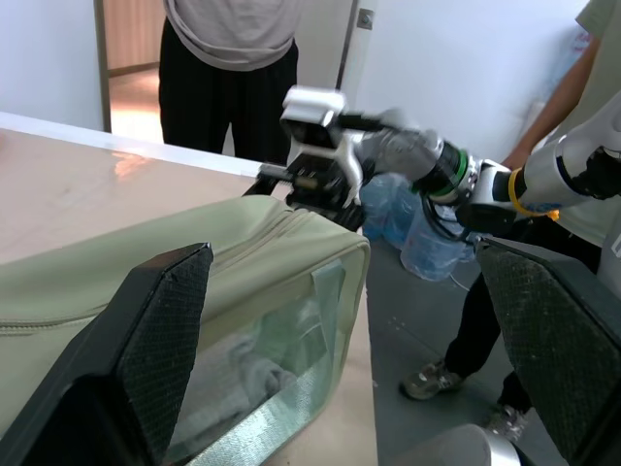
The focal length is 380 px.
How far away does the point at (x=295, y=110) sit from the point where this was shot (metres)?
0.306 metres
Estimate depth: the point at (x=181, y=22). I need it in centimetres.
92.7 centimetres
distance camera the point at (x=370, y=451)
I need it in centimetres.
27.0 centimetres
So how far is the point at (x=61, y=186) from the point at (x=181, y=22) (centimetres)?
60.3 centimetres
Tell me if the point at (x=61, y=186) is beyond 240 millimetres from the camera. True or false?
true
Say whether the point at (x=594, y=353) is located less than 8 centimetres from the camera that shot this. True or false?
true
